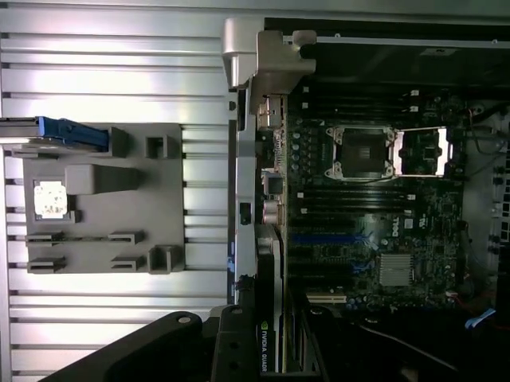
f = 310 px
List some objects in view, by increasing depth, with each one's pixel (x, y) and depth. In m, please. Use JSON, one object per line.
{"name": "silver cpu chip", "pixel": [50, 197], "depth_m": 0.421}
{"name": "green motherboard", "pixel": [358, 234], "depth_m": 0.429}

